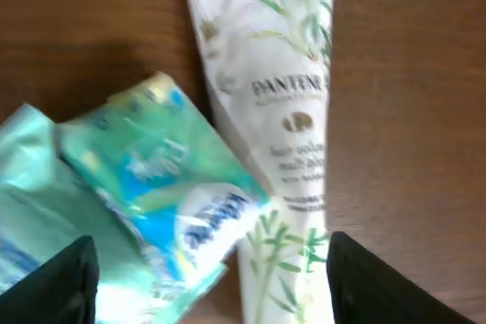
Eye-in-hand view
To slide the white Pantene tube at pixel (277, 118) until it touches the small teal-and-blue packet at pixel (162, 184), which way, right or left, must the white Pantene tube at pixel (277, 118) be pushed as seen in the image?

left

Would shoving the small teal-and-blue packet at pixel (162, 184) rightward bring it closer to the middle of the picture?

yes

